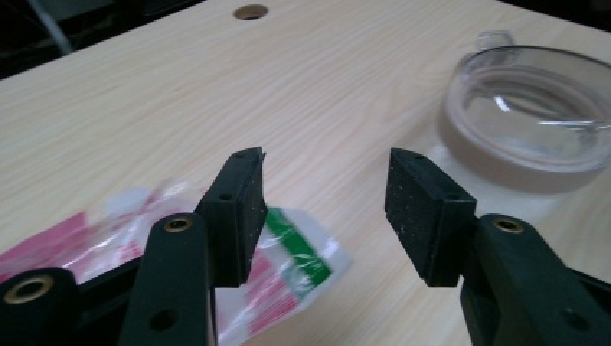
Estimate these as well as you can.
Operator: Looking from the camera, how much further away is point (64, 82) than point (456, 322)? Report lengths in inches. Answer in JSON.
Robot: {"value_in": 6.6}
Operator: How far off is point (463, 28) from whoever took this picture? Report lengths in inches. Answer in JSON.
Robot: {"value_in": 15.3}
Operator: Which has more distance from the camera: point (82, 98) or point (343, 297)? Answer in JSON.
Robot: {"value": "point (82, 98)"}
Operator: Relative to point (218, 214), how far back does point (417, 329) sit? Report lengths in inches. Answer in JSON.
Robot: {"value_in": 4.1}
Operator: Quick check: how far is point (417, 329) from point (456, 322)? Report lengths in inches. Answer in JSON.
Robot: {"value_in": 0.9}
